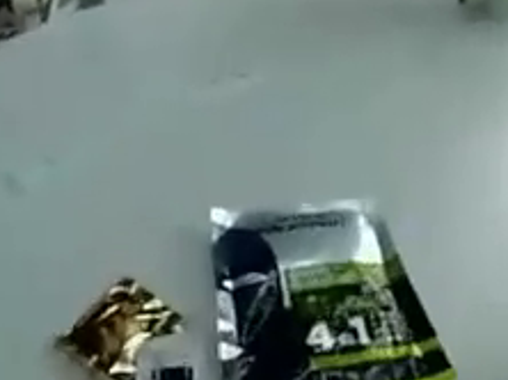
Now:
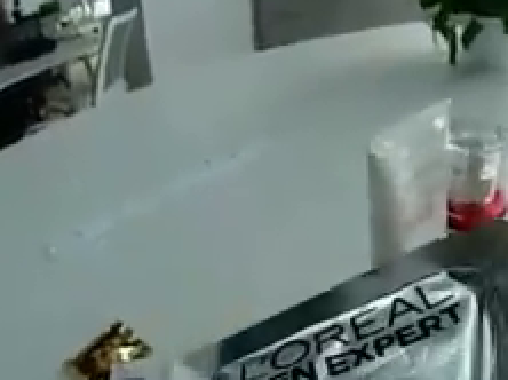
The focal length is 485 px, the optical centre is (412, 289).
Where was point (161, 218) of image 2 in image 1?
[161, 143]
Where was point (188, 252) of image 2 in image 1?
[208, 187]
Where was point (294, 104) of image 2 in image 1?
[296, 25]
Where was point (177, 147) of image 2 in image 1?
[166, 63]
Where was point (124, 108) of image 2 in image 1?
[92, 22]
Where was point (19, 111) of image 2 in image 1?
out of view
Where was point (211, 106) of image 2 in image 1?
[197, 22]
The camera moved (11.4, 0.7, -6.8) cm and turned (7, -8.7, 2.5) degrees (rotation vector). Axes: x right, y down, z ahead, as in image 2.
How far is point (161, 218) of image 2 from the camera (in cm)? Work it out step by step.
Same point in image 1: (161, 143)
Lens distortion: too large to triangulate
Estimated depth ≈ 48.6 cm
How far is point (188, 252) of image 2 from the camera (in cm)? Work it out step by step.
Same point in image 1: (208, 187)
Lens distortion: too large to triangulate
Estimated depth ≈ 43.7 cm
